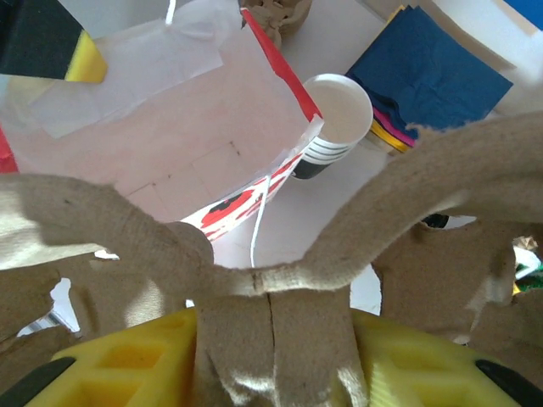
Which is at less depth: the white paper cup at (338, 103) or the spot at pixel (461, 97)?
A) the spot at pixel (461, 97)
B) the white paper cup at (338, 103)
B
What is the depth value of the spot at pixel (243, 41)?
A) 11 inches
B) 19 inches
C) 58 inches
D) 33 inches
A
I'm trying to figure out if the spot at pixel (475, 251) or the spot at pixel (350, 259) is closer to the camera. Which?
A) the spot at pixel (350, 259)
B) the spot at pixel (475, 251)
A
